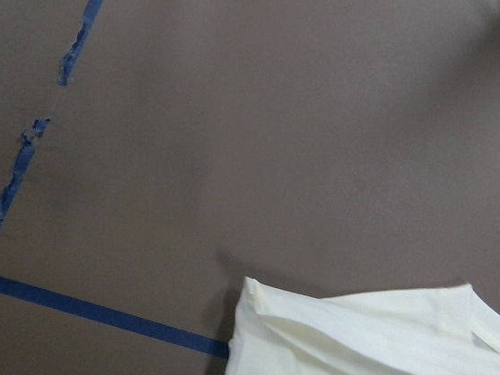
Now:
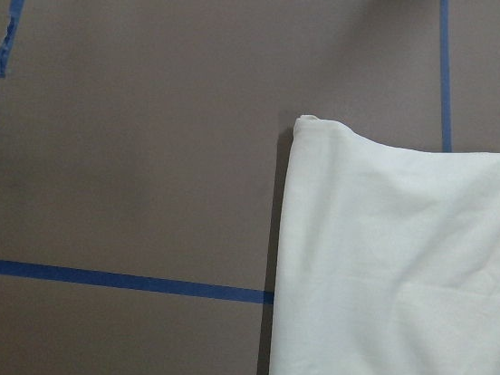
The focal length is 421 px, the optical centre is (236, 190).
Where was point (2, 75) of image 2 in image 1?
[64, 83]
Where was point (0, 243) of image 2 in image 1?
[30, 265]
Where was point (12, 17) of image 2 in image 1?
[84, 23]
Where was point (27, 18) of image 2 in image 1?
[100, 26]
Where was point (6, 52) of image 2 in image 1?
[72, 58]
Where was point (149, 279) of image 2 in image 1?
[182, 332]
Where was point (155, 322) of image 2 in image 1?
out of view
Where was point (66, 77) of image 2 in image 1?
[130, 94]
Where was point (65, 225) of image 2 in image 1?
[102, 257]
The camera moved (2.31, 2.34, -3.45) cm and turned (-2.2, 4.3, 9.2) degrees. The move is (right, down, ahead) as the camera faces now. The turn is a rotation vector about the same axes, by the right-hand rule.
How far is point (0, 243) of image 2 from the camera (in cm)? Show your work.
In image 1: (30, 265)
Lens distortion: small
With the camera's turn undone = (30, 265) rotated by (2.2, -4.3, -9.2) degrees = (5, 287)
Shift in y = 287 - 243 = 44 px
Pixels from centre = 287 - 190 = 97 px
Depth = (focal length · move down - pixels from centre · move ahead) / shift = (421 · 2.34 - 97 · (-3.45)) / 44 = (985.14 - (-334.65)) / 44 = 1319.79 / 44 = 30.0 cm
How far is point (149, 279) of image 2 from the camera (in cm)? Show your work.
In image 1: (182, 332)
Lens distortion: small
With the camera's turn undone = (182, 332) rotated by (2.2, -4.3, -9.2) degrees = (173, 325)
Shift in y = 325 - 279 = 46 px
Pixels from centre = 325 - 190 = 135 px
Depth = (focal length · move down - pixels from centre · move ahead) / shift = (421 · 2.34 - 135 · (-3.45)) / 46 = (985.14 - (-465.75)) / 46 = 1450.89 / 46 = 31.5 cm
